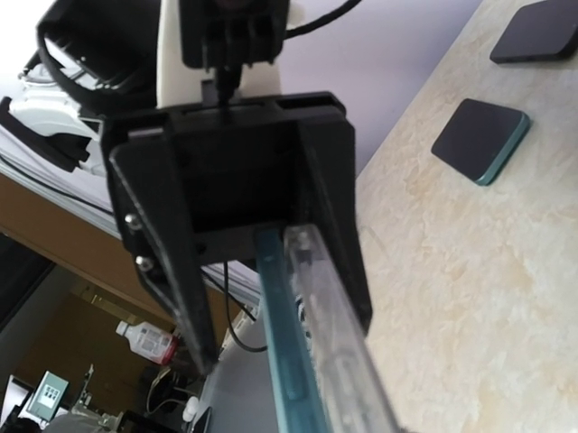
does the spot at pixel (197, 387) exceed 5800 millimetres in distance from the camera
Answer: No.
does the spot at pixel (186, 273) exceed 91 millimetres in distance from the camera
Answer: Yes.
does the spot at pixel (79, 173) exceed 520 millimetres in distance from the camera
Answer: Yes.
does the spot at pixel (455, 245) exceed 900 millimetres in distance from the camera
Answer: No.
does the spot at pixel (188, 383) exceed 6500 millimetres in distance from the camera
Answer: No.
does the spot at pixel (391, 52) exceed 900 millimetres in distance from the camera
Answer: No.
